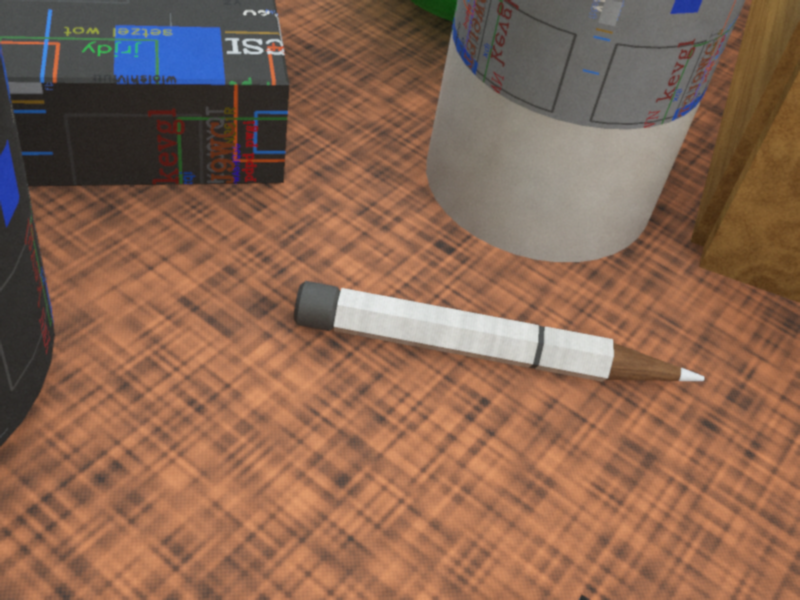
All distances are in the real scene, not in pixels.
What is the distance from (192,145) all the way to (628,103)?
0.325 ft

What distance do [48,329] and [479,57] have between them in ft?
0.343

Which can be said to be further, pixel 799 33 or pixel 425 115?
pixel 425 115

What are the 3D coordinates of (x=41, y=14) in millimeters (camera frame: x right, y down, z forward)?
(-82, -66, 219)

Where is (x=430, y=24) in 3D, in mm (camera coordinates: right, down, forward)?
(9, -86, 297)

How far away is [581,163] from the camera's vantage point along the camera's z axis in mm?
209

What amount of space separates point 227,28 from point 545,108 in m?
0.079

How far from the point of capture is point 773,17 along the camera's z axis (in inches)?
9.73

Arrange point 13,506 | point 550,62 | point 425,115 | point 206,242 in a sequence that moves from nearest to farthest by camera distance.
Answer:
1. point 13,506
2. point 550,62
3. point 206,242
4. point 425,115

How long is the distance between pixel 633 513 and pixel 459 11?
0.113 m

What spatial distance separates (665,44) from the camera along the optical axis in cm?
18.8

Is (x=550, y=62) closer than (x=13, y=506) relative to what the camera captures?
No

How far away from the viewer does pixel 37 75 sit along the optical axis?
0.203m

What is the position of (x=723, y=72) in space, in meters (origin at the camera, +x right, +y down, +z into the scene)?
(0.102, -0.072, 0.301)

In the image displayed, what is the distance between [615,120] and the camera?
0.657 feet

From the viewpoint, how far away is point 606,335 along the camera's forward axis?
0.216 meters

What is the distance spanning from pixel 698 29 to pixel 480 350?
0.254 feet

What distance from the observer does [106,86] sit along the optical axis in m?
0.207

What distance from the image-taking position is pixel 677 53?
19.1 cm

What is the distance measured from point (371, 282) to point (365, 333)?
0.77 inches

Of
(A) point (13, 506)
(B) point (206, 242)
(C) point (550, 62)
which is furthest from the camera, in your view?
(B) point (206, 242)

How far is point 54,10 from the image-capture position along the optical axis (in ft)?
0.725
